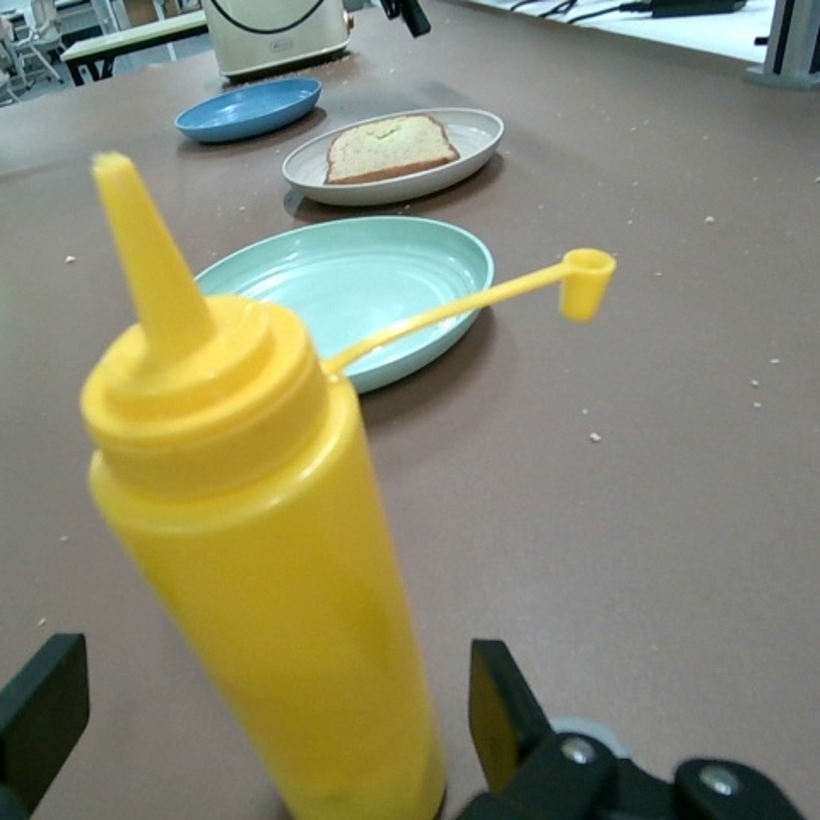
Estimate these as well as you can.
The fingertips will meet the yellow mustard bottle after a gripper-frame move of 0 centimetres to the left, 6 centimetres up and 6 centimetres back.
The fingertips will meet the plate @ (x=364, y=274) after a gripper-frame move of 4 centimetres to the right, 12 centimetres up and 28 centimetres forward.
